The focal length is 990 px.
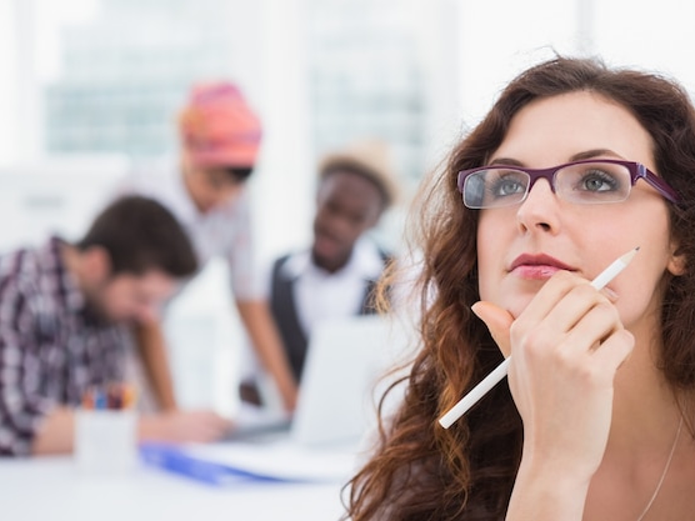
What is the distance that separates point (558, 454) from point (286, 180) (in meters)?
3.77

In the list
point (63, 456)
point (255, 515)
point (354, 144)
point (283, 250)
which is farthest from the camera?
point (283, 250)

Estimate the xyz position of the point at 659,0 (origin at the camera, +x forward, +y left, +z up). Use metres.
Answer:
(3.53, -1.12, 0.93)

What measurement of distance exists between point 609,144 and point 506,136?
16cm

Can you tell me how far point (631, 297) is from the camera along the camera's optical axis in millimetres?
1299

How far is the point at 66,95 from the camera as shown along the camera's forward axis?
205 inches

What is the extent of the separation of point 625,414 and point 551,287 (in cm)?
34

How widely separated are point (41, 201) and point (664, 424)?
2453mm

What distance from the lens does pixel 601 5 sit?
150 inches

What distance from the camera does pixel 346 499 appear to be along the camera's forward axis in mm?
1956

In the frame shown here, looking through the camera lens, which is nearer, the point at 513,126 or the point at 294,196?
the point at 513,126

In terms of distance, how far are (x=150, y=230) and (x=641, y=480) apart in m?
1.65

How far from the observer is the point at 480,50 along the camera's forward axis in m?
4.48

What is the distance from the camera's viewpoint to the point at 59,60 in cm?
521

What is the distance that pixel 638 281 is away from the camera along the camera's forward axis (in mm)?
1308

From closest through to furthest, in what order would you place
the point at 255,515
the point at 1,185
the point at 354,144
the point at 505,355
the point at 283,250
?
the point at 505,355 → the point at 255,515 → the point at 1,185 → the point at 354,144 → the point at 283,250

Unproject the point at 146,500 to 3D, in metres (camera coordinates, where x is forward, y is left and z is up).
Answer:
(2.01, 0.41, -0.48)

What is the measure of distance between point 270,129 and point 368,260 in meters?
1.29

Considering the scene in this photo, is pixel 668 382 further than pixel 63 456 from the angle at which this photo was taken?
No

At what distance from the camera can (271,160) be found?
4.82 m

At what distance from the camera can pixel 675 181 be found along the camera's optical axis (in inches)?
54.3

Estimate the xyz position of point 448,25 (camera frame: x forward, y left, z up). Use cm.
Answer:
(458, -47, 109)
